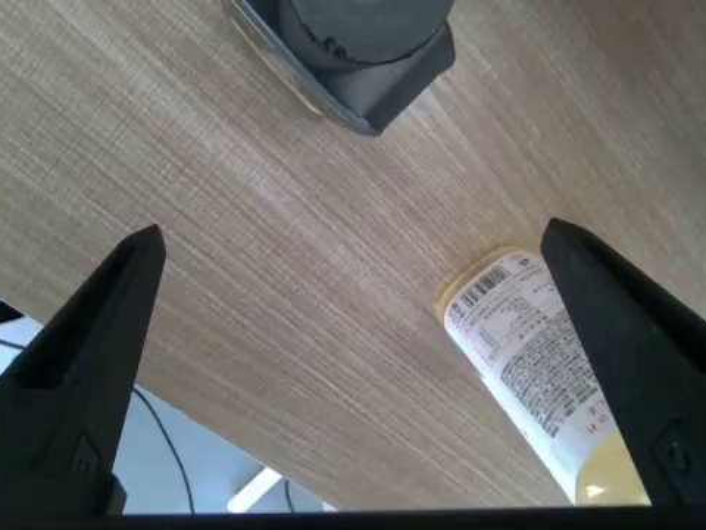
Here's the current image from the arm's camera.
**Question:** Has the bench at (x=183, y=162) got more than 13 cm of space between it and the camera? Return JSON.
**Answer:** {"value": true}

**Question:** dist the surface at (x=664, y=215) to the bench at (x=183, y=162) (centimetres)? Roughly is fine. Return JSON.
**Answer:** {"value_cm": 24}

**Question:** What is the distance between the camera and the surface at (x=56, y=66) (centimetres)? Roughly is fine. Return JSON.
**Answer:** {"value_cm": 18}

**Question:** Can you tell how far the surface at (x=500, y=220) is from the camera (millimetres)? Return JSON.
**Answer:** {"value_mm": 244}

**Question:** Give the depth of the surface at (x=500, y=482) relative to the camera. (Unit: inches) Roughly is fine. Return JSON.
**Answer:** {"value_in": 12}

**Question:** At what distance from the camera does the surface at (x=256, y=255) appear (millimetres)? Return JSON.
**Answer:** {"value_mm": 223}

